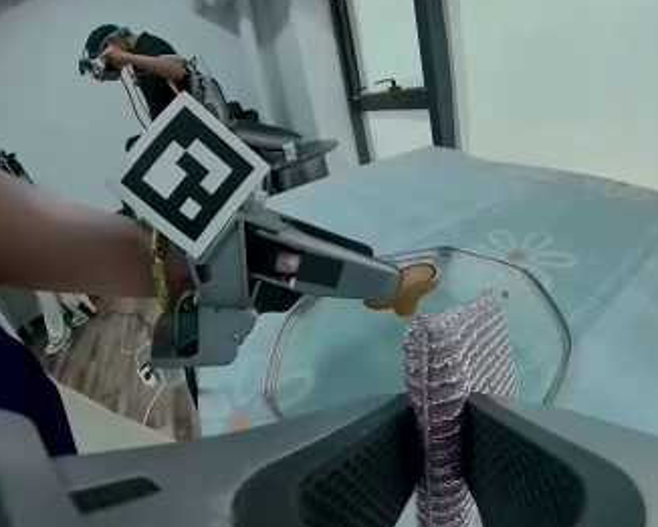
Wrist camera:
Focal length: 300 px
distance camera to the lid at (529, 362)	22.3 cm
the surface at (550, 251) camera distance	33.3 cm
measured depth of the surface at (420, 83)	136.7 cm
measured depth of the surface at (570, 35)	58.6 cm
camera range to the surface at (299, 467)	6.6 cm
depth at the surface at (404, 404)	9.5 cm
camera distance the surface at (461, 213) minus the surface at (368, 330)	16.7 cm
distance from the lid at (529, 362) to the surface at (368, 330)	17.2 cm
